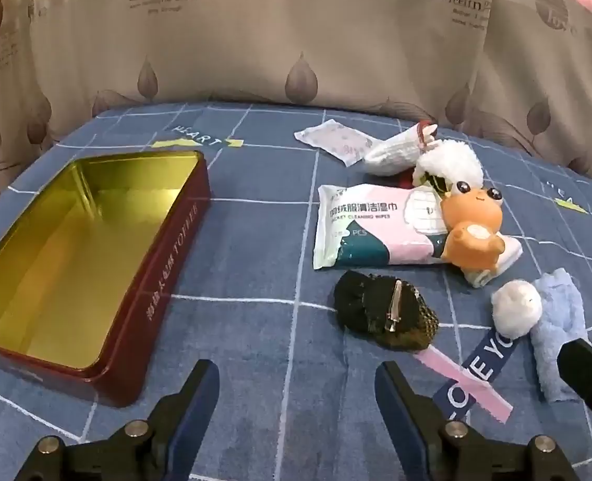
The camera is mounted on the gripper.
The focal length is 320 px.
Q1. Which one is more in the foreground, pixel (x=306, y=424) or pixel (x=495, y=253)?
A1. pixel (x=306, y=424)

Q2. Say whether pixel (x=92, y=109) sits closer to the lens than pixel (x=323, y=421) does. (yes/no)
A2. no

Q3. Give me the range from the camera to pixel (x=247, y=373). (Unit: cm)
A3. 18

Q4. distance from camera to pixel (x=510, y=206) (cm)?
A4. 34

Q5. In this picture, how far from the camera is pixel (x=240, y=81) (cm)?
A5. 48

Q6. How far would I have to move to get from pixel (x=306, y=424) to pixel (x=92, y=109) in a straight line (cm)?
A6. 71

